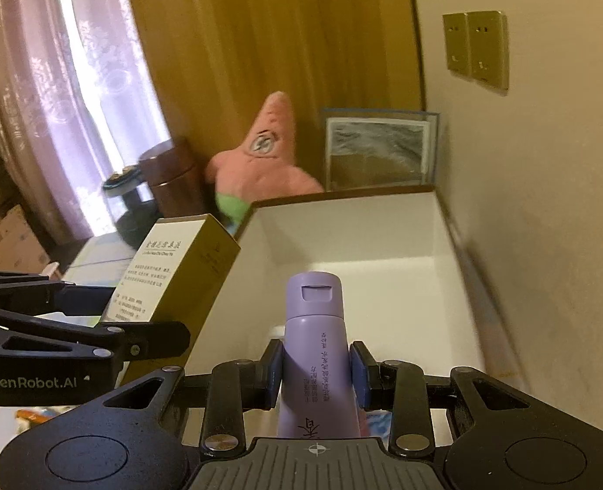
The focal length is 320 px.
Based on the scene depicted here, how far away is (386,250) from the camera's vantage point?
0.454m

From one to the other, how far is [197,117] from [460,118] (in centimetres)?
46.8

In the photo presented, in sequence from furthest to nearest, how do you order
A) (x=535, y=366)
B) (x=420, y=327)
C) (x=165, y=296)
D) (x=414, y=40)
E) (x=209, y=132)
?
(x=209, y=132)
(x=414, y=40)
(x=420, y=327)
(x=535, y=366)
(x=165, y=296)

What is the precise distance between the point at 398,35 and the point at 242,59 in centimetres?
28.1

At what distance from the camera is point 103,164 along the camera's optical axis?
1.514 meters

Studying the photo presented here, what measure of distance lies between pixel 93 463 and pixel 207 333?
0.857ft

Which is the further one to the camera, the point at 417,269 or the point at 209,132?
the point at 209,132

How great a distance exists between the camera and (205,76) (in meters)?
0.538

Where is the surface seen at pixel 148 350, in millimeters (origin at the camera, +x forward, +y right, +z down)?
(134, -71, 47)

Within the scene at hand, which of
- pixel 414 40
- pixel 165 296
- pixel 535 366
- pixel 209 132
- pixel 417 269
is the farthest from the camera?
pixel 209 132

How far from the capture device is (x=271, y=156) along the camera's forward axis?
0.541m

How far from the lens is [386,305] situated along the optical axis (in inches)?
15.68

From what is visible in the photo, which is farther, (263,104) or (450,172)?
(263,104)

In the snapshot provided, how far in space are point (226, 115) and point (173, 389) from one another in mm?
595

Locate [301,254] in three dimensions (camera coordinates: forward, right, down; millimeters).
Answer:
(484, 0, 14)

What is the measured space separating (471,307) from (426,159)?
31.8cm

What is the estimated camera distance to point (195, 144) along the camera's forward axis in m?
0.616

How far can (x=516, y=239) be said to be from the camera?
0.968 feet

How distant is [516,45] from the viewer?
20.9 centimetres

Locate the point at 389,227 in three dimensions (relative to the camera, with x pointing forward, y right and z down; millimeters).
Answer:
(432, 119, -24)

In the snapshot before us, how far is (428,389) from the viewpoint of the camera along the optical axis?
78 mm

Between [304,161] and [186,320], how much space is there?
19.89 inches

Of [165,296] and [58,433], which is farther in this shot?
[165,296]
